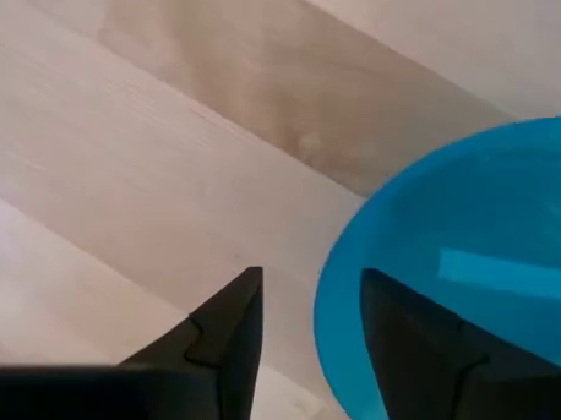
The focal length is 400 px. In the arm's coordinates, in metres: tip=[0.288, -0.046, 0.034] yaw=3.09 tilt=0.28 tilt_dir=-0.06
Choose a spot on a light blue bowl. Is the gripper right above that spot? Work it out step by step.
Light blue bowl: pixel (518, 225)
Going straight down, the gripper lands at: (338, 235)
Gap right in the picture ≈ 0.059 m
Gap up in the picture ≈ 0.008 m
Picture right, in the arm's axes = (cos(yaw), sin(yaw)) = (cos(3.09), sin(3.09)) = (-0.999, 0.052)
Picture up, in the arm's axes = (-sin(yaw), cos(yaw)) = (-0.052, -0.999)
Move = gap right × picture right + gap up × picture up = 0.059 × (-0.999, 0.052) + 0.008 × (-0.052, -0.999) = (-0.059, -0.005) m
Target = tip + move = (0.288, -0.046) + (-0.059, -0.005) = (0.229, -0.051) m
Distance to move = √((-0.059)² + (-0.005)²) = 0.059 m
Lined up (within 0.02 m)? 0.059 ≥ 0.02, so no
